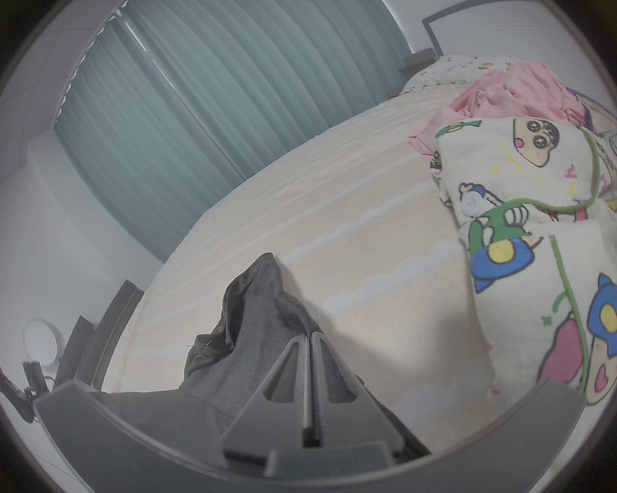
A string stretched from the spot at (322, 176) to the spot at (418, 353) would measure 305 mm.
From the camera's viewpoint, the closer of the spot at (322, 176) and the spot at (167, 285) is the spot at (322, 176).
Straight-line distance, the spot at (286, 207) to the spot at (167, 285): 456 mm.
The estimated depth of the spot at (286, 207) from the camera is 296 mm.
